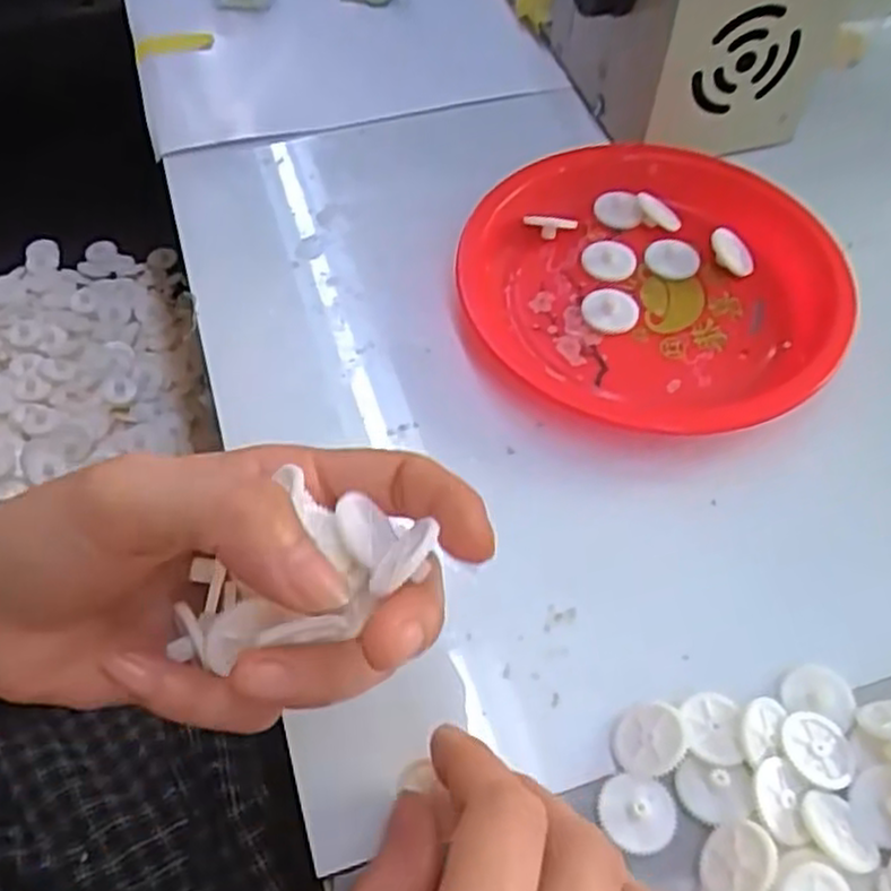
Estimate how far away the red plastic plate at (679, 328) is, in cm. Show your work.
Edges: (458, 290), (857, 290)
Physical size ≈ 16.0 cm
Size in pixels = 857 − 458 = 399 px
Focal length ≈ 840 px
Depth = focal length × physical size / size in pixels = 840 × 16.0 / 399 = 33.7 cm
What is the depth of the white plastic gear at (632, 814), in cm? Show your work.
Edges: (636, 776), (636, 855)
Physical size ≈ 2.2 cm
Size in pixels = 855 − 776 = 79 px
Depth = focal length × physical size / size in pixels = 840 × 2.2 / 79 = 23.4 cm
